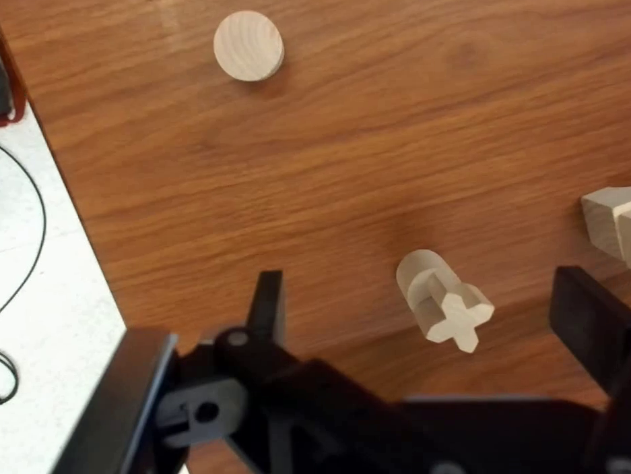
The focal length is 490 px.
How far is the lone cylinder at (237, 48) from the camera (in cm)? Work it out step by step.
Actual size ≈ 2.9 cm
Endpoints: (214, 54), (281, 38)
Size in the image = √((281 − 214)² + (54 − 38)²) = 69 px
Depth = focal length × actual size / size in the image = 490 × 2.9 / 69 = 20.6 cm
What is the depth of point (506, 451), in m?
0.08
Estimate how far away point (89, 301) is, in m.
1.08
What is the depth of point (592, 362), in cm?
13.7
